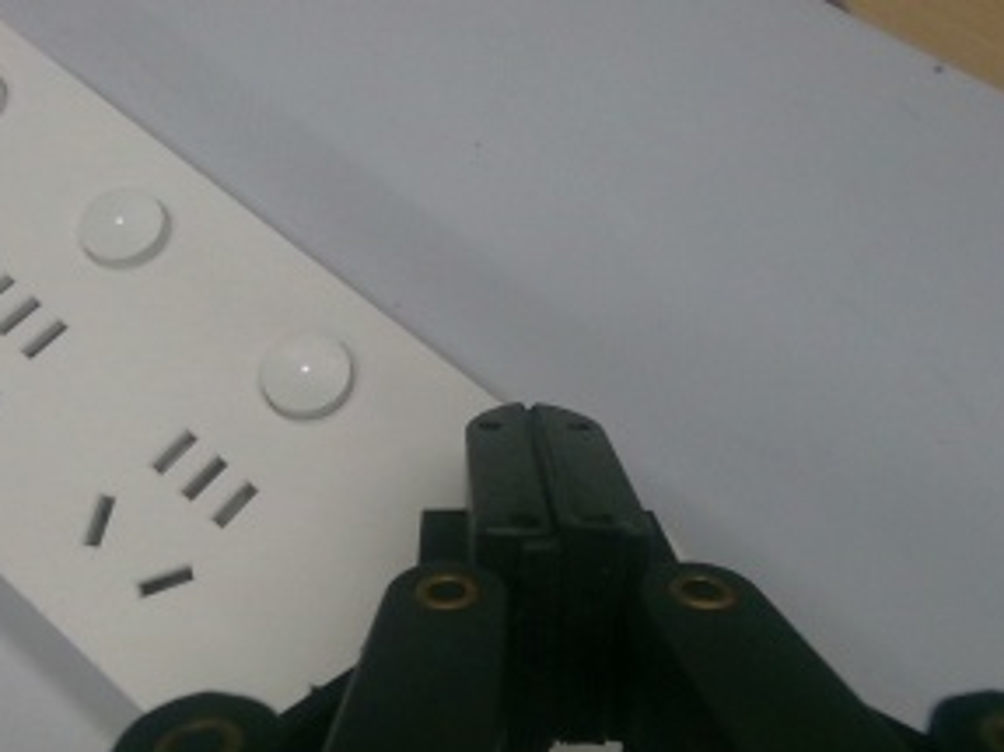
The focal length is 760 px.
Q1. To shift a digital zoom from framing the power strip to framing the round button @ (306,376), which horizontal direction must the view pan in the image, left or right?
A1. right

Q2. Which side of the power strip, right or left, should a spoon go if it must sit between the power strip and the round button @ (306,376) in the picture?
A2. right

